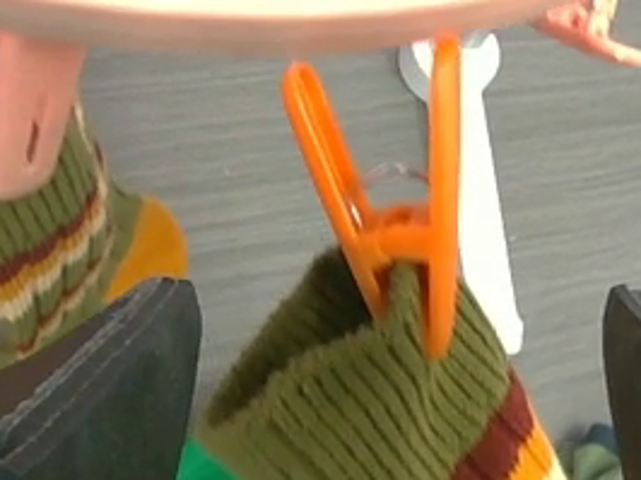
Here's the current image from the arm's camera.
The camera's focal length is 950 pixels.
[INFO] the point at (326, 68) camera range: 57.0cm
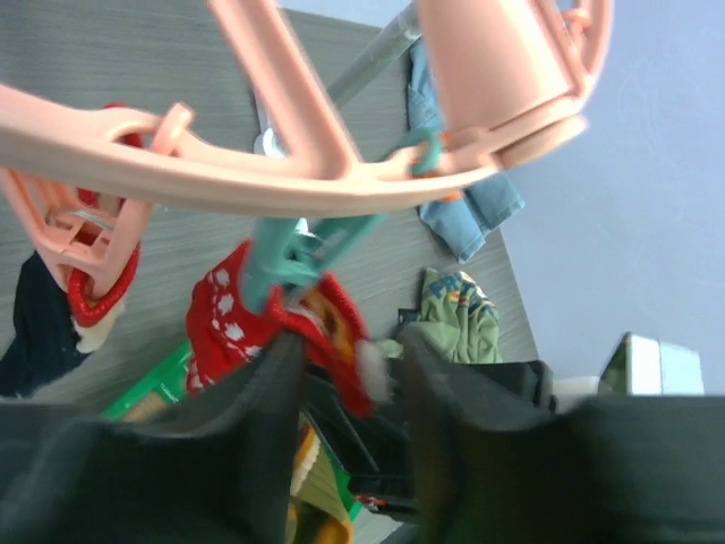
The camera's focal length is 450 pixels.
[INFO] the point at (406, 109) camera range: 72.8cm
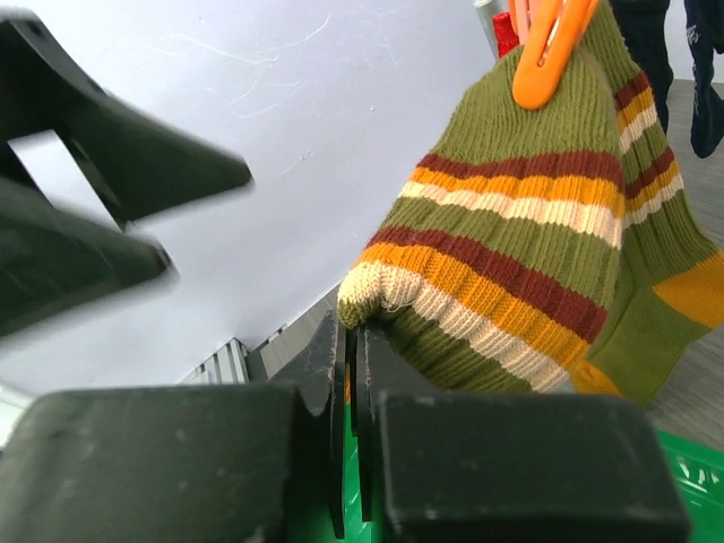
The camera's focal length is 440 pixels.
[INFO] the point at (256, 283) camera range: 73.3cm
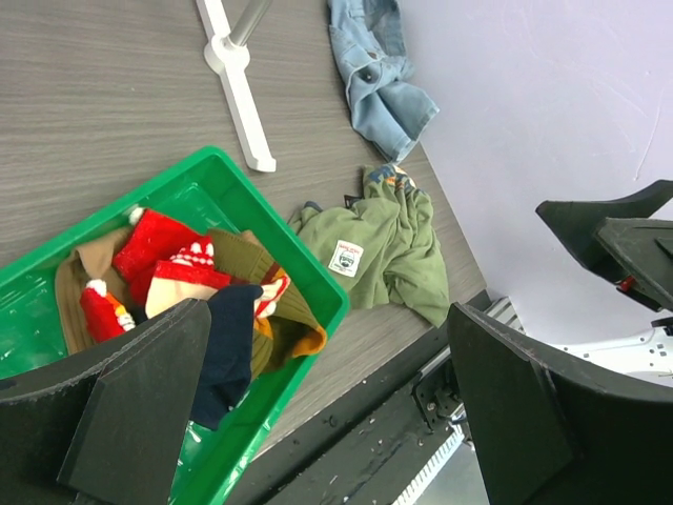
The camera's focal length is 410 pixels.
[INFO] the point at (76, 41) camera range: 45.2cm
